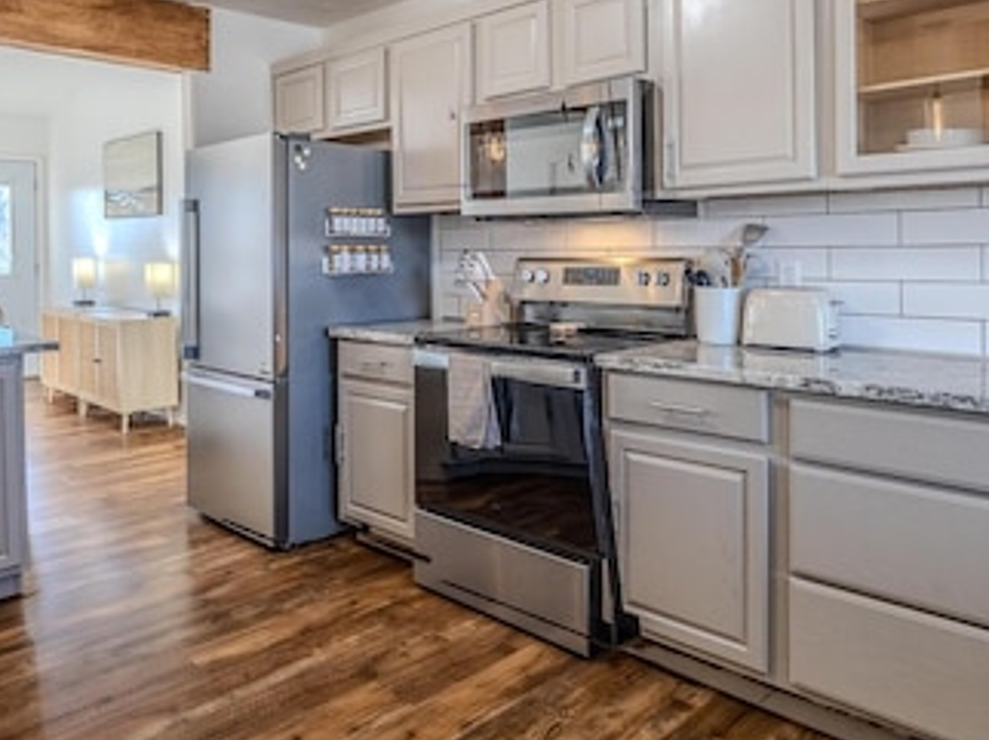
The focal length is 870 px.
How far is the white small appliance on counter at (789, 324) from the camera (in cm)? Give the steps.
Endpoints: (741, 315), (838, 323)
Actual size ~ 28.0 cm
Size in pixels = sqrt((838 - 741)**2 + (323 - 315)**2) = 97 px
Depth = focal length * actual size / size in pixels = 870 * 28.0 / 97 = 251.1 cm
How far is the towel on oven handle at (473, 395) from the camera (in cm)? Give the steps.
Endpoints: (470, 354), (475, 450)
Actual size ~ 31.1 cm
Size in pixels = sqrt((475 - 470)**2 + (450 - 354)**2) = 96 px
Depth = focal length * actual size / size in pixels = 870 * 31.1 / 96 = 281.8 cm
